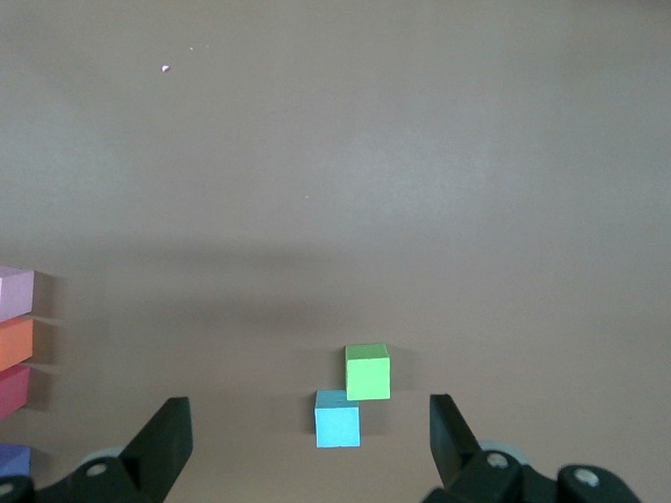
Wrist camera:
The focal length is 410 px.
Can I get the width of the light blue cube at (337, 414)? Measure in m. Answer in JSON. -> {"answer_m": 0.060}
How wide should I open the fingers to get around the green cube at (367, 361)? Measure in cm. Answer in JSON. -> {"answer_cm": 5.9}
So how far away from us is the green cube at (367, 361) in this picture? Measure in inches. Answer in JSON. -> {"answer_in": 21.9}
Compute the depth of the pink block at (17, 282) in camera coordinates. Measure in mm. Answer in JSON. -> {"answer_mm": 570}
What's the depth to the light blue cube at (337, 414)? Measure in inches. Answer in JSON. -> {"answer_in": 22.3}
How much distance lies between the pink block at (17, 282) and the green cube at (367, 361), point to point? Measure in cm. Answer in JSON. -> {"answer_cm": 50.7}
